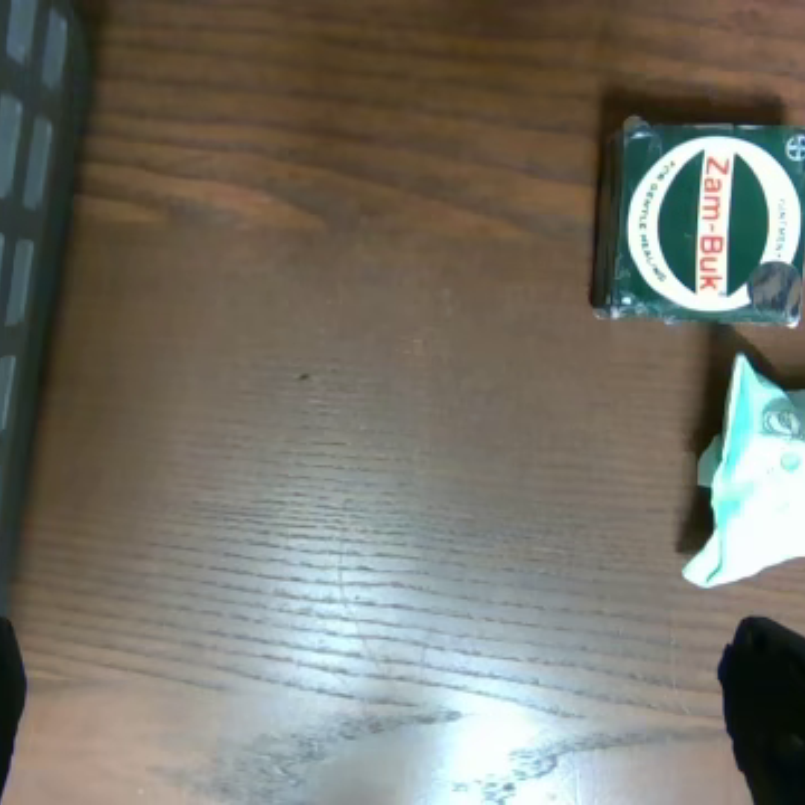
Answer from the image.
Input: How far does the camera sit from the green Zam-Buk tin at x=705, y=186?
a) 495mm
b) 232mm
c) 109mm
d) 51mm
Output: b
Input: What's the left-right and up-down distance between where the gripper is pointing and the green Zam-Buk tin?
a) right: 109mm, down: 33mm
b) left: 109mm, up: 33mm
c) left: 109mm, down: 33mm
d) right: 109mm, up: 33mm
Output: d
